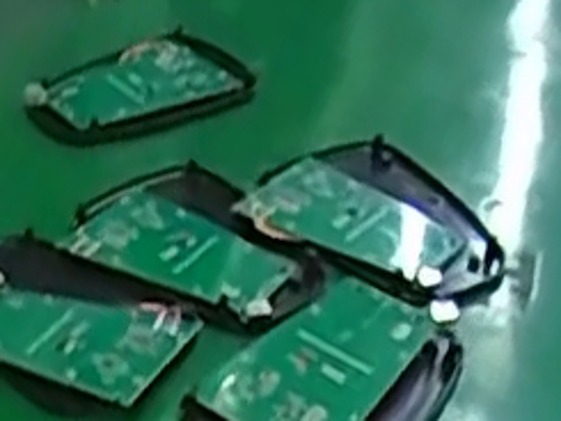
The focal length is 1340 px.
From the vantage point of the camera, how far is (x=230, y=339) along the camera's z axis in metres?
0.452

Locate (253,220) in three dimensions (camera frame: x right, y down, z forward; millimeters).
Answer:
(-10, 4, 498)

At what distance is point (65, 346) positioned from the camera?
434 mm

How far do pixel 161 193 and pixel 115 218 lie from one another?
2.3 centimetres

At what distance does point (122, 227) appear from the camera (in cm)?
49.1

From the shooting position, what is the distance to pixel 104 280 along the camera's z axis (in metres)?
0.471

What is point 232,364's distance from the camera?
1.431 feet

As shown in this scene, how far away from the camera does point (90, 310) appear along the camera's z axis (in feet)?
1.477

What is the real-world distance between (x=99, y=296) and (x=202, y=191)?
0.231 ft

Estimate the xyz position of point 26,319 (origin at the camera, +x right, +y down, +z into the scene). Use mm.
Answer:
(-86, 37, 447)

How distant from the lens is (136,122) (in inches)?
22.23

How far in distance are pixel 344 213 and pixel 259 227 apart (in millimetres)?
34

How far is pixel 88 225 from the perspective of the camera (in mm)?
488

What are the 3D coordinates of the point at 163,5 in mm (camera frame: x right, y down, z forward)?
(-67, -117, 769)

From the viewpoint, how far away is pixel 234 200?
0.507 m
